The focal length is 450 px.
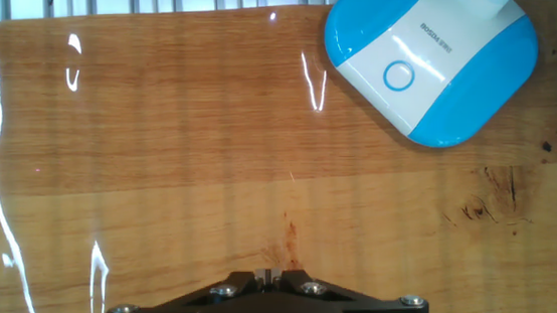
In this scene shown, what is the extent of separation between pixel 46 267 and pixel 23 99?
146 millimetres

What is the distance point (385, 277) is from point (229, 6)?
0.911 feet

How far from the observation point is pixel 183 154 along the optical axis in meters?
0.398

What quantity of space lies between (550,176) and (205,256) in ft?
1.036

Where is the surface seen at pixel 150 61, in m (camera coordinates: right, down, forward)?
(-0.113, -0.083, 0.400)

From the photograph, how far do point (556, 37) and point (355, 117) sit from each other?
199 mm

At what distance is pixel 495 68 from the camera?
0.383 metres

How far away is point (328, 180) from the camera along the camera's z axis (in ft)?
1.320

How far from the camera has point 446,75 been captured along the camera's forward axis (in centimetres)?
37.8

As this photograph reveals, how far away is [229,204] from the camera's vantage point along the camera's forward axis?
0.398 m

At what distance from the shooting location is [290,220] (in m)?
0.400

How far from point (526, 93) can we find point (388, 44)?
0.142 metres

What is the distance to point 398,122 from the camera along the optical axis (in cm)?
38.7

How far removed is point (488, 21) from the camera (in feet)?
1.247

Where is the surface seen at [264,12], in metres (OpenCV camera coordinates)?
(-0.012, -0.128, 0.404)

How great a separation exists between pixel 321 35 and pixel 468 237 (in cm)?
22.2

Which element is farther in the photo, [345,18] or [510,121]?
[510,121]

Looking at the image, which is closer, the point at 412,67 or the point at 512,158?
the point at 412,67

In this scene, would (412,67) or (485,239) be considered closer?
(412,67)

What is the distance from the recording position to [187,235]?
39.5 cm

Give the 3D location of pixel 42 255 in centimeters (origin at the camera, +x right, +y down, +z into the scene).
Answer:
(-20.1, 8.4, 39.0)
